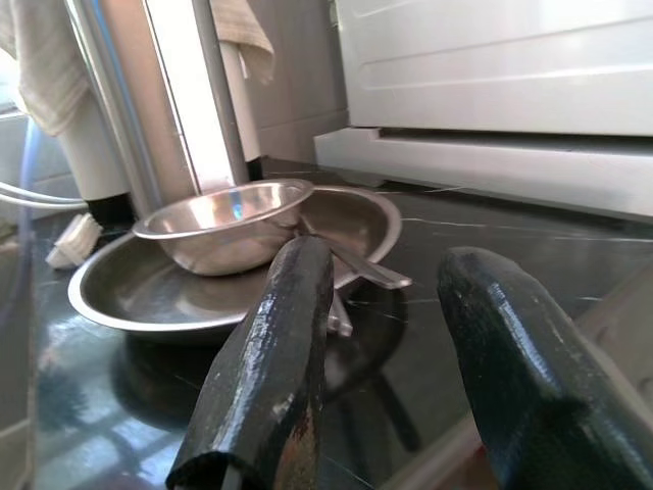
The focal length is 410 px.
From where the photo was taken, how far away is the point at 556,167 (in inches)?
14.41

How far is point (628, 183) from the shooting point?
0.32 meters

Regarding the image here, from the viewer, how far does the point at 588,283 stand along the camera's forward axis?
214mm

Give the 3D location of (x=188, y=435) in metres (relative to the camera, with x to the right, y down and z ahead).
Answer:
(-0.019, 0.027, 0.056)

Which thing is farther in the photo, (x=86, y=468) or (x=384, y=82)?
(x=384, y=82)

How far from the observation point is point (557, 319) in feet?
0.21

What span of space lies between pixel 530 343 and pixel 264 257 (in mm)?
218

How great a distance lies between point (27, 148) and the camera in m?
0.48

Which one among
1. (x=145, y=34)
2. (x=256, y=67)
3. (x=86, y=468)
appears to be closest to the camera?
(x=86, y=468)

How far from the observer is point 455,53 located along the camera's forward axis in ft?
1.38

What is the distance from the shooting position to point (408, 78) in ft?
1.55

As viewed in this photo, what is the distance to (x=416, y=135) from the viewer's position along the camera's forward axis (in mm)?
503

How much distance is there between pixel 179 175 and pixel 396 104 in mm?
279

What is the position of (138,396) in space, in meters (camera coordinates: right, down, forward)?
(-0.080, 0.069, 0.174)

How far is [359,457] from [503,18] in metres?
0.39

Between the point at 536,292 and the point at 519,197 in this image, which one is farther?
the point at 519,197

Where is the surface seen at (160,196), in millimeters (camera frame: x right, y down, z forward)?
(-143, -33, 355)

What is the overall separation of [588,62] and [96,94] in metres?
0.40

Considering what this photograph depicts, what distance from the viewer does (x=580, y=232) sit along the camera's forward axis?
0.27 metres

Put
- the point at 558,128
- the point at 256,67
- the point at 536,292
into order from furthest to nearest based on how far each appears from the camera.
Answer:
the point at 256,67, the point at 558,128, the point at 536,292

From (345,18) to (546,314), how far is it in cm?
54.5

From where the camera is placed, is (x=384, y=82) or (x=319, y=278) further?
(x=384, y=82)

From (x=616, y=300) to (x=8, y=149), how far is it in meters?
0.59
